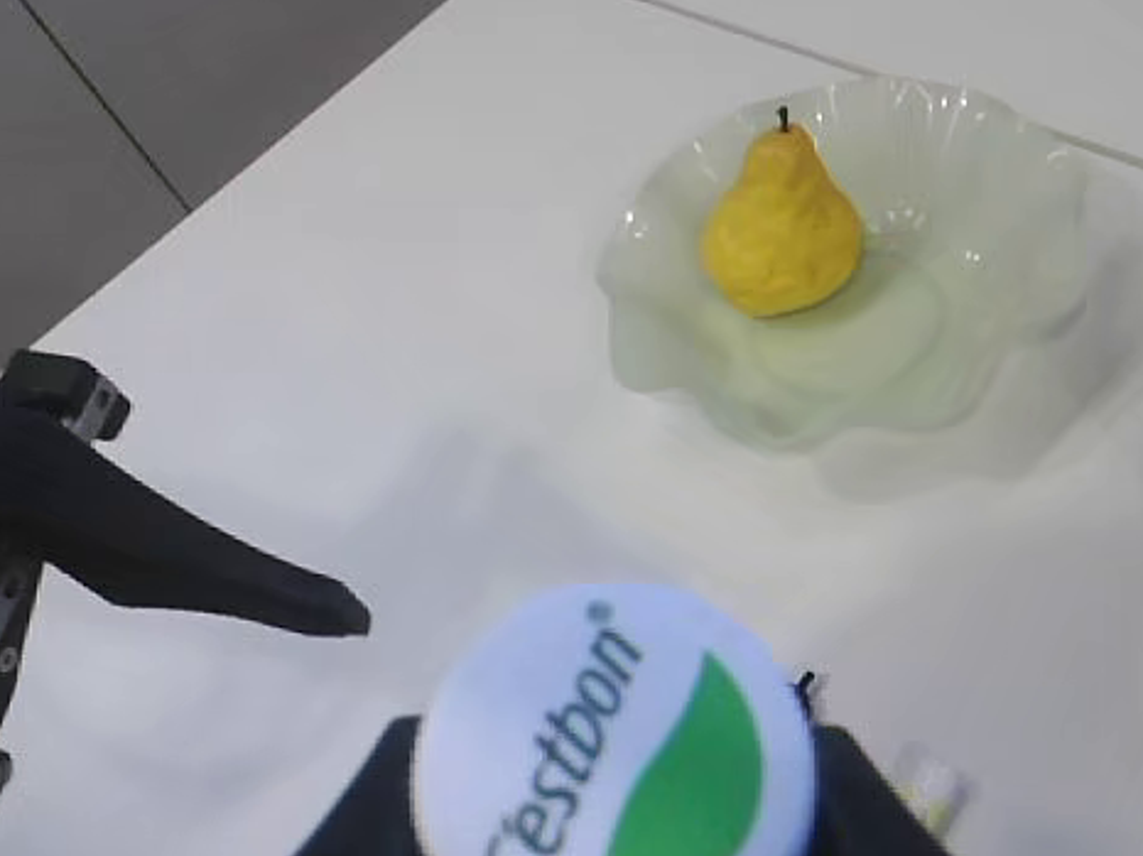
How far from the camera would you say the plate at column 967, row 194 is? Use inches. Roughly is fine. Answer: 23 in
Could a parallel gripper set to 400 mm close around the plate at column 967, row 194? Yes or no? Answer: yes
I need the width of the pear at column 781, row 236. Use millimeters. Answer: 71 mm
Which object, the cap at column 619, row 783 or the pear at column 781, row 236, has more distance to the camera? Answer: the pear
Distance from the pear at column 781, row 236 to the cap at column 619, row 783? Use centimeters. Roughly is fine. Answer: 49 cm
